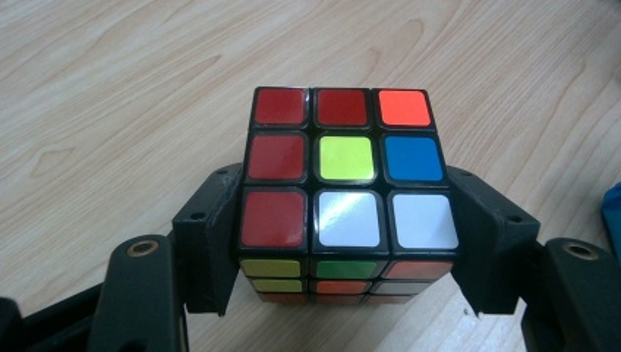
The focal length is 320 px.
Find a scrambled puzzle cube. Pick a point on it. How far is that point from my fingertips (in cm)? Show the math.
Where the fingertips would meet: at (337, 197), depth ≈ 11.4 cm
Scrambled puzzle cube: at (347, 241), depth ≈ 7.7 cm
Ahead = object depth − fingertip depth = 7.7 − 11.4 = -3.7 cm
Right of the fingertips ≈ -0.1 cm
Down from the fingertips ≈ 0.8 cm
Distance = √(ahead² + right² + down²) = √((-3.7)² + (-0.1)² + 0.8²) = 3.8 cm
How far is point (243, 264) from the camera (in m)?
0.08
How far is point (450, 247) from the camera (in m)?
0.08
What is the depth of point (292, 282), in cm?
9.0
